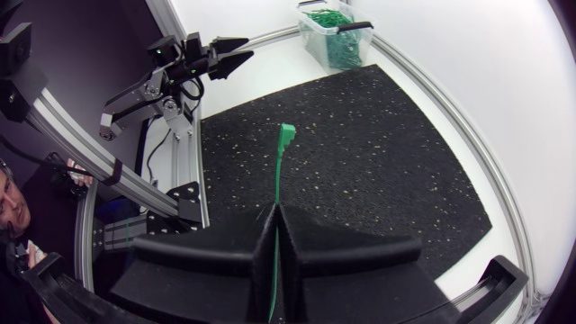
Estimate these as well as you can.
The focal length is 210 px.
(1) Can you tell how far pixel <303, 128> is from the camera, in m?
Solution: 0.489
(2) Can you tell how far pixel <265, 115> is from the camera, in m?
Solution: 0.535
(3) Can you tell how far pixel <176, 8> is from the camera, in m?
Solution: 0.574
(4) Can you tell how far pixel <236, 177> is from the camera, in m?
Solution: 0.448
